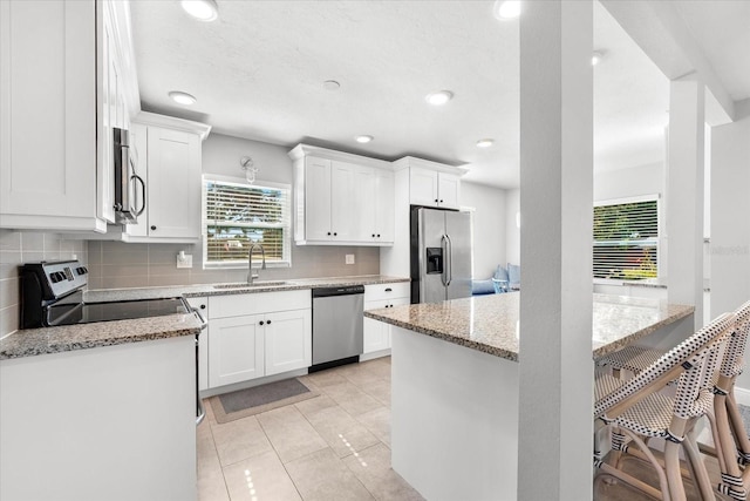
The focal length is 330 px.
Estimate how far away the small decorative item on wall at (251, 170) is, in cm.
341.2
